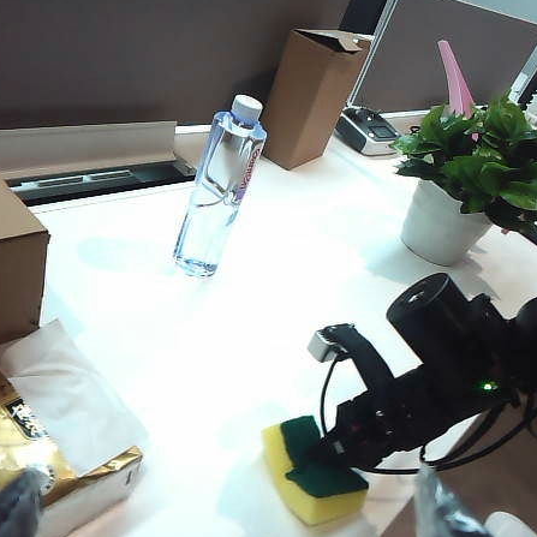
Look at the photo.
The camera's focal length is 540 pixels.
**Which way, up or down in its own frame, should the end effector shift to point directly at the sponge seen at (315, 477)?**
In the tool frame, the vertical direction toward the sponge seen at (315, 477) is down.

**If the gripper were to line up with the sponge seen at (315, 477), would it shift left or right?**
The sponge seen at (315, 477) is positioned to the gripper's right.

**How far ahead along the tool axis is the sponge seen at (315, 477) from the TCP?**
Only counting the approach direction, the sponge seen at (315, 477) is forward of the fingertip plane by 0.276 m.

